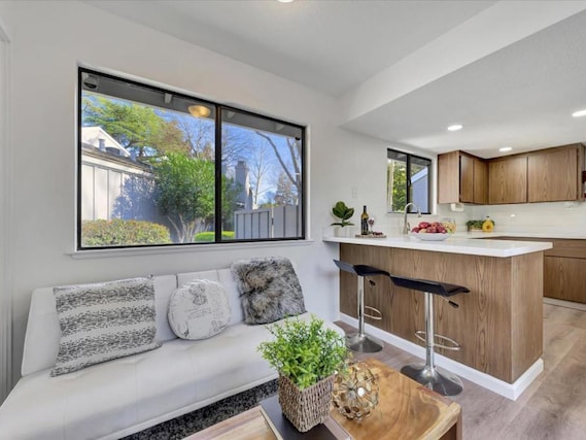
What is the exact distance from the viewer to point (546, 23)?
4.61ft

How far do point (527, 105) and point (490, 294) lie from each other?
72.2 inches

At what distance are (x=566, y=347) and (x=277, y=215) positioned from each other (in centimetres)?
293

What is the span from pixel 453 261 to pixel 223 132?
7.29 ft

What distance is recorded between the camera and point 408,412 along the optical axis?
3.39 feet

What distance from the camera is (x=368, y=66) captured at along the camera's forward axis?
238cm

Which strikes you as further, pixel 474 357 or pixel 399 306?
pixel 399 306

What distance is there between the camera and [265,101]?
2.55m

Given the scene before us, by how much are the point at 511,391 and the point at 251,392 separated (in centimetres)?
169

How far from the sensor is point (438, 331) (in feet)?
6.99

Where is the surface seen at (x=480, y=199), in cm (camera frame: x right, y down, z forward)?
(315, -35, 436)

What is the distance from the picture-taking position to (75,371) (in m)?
1.37

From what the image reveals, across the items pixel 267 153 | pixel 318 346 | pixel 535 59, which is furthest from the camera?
pixel 267 153

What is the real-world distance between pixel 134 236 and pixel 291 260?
139 centimetres

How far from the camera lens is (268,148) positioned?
2.73 metres

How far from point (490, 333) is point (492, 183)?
12.0 feet

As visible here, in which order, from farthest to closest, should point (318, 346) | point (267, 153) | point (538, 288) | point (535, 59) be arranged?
point (267, 153) > point (538, 288) > point (535, 59) > point (318, 346)

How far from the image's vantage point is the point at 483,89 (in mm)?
2063

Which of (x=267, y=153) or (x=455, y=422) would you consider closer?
(x=455, y=422)

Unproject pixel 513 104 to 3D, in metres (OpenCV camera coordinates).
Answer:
(2.00, -1.05, 2.35)

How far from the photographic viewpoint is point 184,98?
2.25 meters

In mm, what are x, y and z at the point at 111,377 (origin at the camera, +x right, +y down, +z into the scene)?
(-867, 755, 1288)

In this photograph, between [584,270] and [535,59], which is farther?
[584,270]
